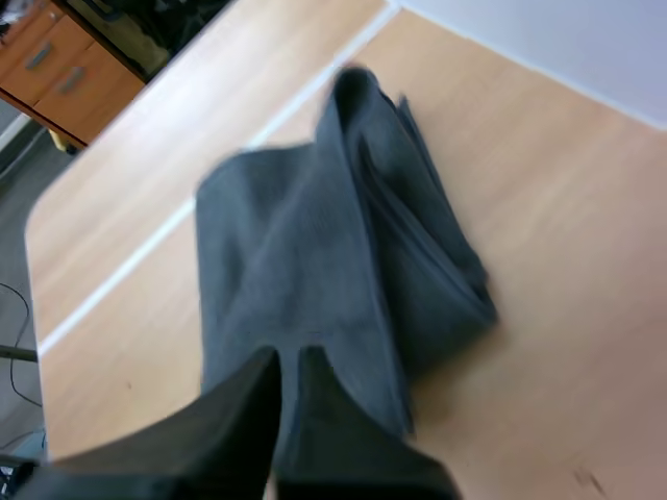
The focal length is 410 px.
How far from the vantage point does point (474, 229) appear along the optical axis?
0.747 ft

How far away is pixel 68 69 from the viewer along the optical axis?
1757 mm

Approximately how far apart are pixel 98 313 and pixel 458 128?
33.6 cm

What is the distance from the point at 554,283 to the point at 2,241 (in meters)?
2.86

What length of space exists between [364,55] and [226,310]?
0.23 metres

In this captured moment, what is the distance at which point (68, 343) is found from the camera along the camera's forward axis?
36.3cm

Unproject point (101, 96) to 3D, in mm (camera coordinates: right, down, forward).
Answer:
(-1125, -750, 1904)

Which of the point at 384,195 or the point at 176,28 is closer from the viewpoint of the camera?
the point at 384,195

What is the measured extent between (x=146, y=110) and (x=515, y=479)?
494 mm

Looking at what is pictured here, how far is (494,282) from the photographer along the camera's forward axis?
21.2 cm

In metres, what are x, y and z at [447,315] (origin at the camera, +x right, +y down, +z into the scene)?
(0.055, 0.031, 0.204)

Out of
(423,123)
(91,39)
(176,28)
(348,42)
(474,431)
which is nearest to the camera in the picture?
(474,431)

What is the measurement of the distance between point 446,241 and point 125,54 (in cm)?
237.8

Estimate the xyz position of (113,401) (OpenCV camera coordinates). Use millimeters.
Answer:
(-173, 114, 308)

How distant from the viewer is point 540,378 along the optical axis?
0.19 meters

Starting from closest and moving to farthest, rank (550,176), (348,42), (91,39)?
(550,176) < (348,42) < (91,39)

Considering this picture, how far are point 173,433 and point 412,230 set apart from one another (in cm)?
17.4

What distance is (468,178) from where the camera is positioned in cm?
24.1

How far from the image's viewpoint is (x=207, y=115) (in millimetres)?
401

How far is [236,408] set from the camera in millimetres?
76

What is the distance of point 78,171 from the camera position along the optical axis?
1.592 ft

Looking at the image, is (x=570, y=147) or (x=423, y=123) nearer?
(x=570, y=147)

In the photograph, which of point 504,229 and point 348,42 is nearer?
point 504,229
